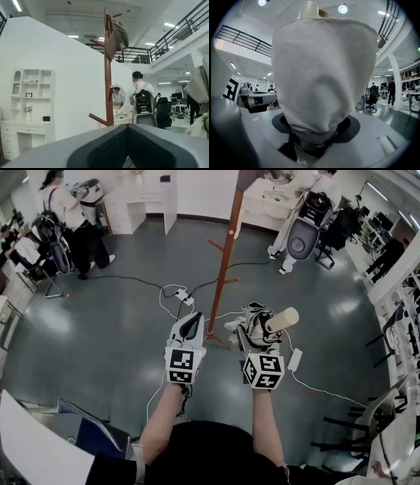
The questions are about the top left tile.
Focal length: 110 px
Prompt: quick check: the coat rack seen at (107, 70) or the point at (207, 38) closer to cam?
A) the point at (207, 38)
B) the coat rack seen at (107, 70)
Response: B

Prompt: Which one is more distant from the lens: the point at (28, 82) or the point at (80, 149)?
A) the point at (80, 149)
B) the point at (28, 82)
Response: B

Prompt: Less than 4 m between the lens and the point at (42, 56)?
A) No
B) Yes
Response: B

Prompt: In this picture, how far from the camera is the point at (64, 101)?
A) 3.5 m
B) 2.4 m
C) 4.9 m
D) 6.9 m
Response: B

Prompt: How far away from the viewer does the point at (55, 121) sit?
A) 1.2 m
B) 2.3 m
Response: B

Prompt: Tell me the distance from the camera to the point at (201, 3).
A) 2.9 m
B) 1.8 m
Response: B

